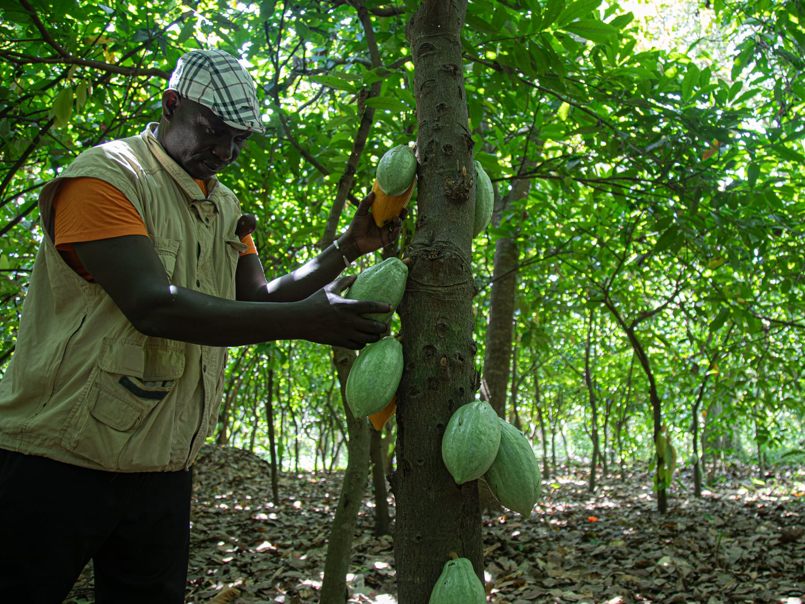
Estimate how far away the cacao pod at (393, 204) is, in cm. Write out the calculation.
Edges: (376, 181), (377, 226)
True span ≈ 9.2 cm
Apparent span = √((377 - 376)² + (226 - 181)²) = 45 px
Focal length ≈ 600 px
Depth = focal length × true span / apparent span = 600 × 9.2 / 45 = 122.7 cm
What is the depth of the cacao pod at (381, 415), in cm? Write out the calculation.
Edges: (368, 419), (395, 398)
True span ≈ 5.8 cm
Apparent span = √((395 - 368)² + (419 - 398)²) = 34 px
Depth = focal length × true span / apparent span = 600 × 5.8 / 34 = 102.4 cm
